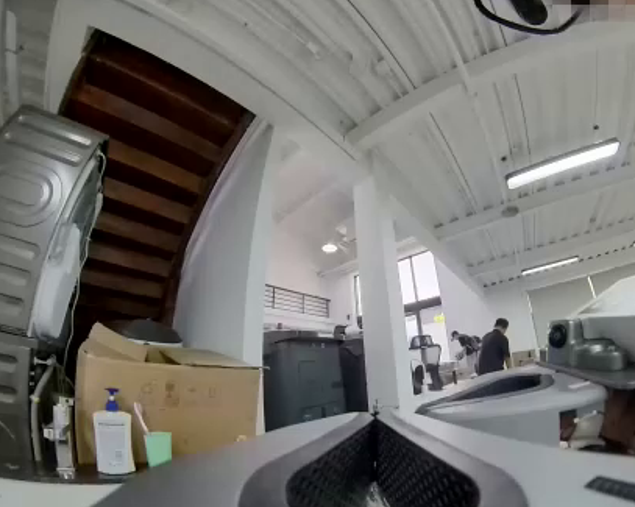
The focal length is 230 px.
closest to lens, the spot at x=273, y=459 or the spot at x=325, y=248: the spot at x=273, y=459
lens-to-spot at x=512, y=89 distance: 1.3 m
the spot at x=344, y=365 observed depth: 1.6 m
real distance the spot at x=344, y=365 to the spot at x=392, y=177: 1.9 m
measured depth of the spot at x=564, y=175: 1.9 m
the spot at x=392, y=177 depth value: 2.3 m
